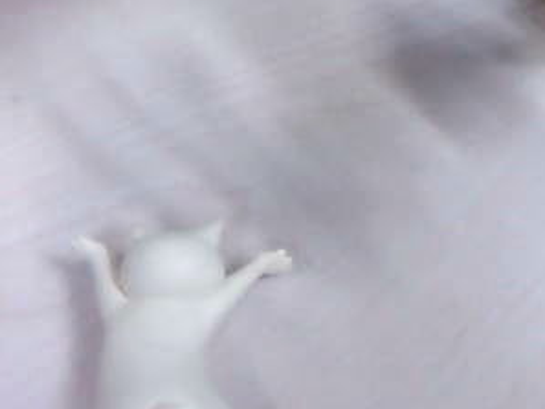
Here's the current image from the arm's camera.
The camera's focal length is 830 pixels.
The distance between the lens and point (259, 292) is seventeen centimetres.
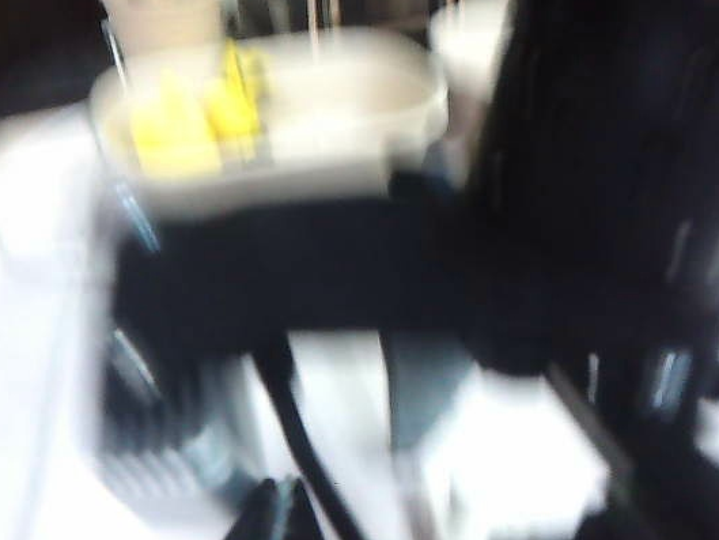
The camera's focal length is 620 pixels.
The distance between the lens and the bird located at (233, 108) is thirty-three centimetres.
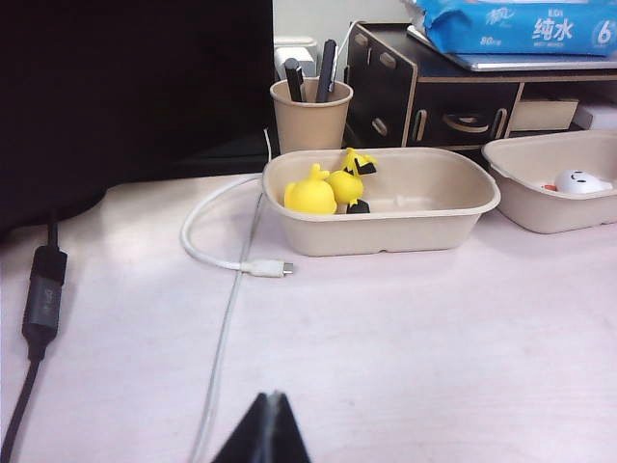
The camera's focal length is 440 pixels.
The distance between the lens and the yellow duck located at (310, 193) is thirty-three centimetres.
